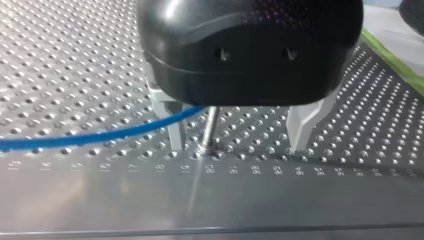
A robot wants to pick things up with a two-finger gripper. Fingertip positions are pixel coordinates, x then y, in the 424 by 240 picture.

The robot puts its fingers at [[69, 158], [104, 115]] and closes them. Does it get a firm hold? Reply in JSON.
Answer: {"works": false, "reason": "slips"}

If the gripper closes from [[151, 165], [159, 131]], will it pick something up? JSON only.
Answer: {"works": true}

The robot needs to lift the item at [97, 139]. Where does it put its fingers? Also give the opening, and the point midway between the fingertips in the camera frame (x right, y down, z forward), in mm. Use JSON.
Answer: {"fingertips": [[130, 165], [147, 121]], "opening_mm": 53, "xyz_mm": [-60, 9, 242]}

